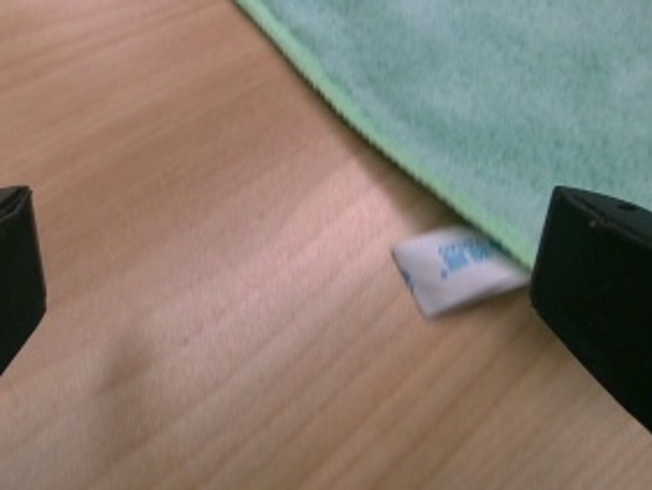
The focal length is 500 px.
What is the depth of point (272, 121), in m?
0.16
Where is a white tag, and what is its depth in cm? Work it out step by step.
Position in the image: (455, 270)
Endpoints: (447, 227), (474, 304)
Size in pixels = √((474 − 447)² + (304 − 227)²) = 82 px
True size ≈ 2.1 cm
Depth = focal length × true size ÷ size in pixels = 500 × 2.1 ÷ 82 = 12.8 cm
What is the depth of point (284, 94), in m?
0.16
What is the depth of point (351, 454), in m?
0.11
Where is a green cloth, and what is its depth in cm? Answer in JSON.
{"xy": [506, 61], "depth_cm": 16.6}
